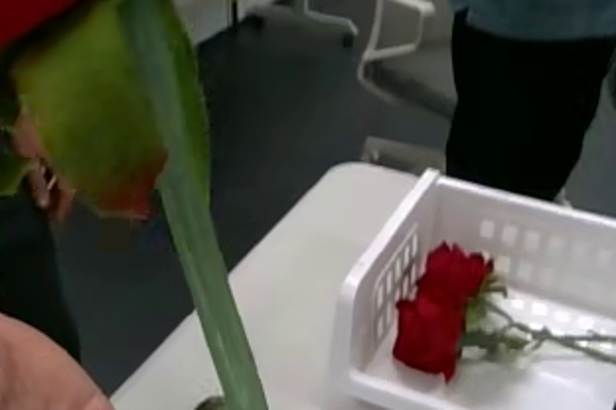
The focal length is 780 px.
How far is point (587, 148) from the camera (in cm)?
273.5
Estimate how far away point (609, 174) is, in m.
2.567
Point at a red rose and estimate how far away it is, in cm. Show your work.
Pixel: (427, 336)
Endpoints: (424, 372), (433, 300)
Apparent span = √((433 − 424)² + (372 − 300)²) = 73 px
Actual span ≈ 7.0 cm
Distance from the camera = focal length × actual span ÷ apparent span = 780 × 7.0 ÷ 73 = 74.8 cm
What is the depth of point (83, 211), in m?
2.354
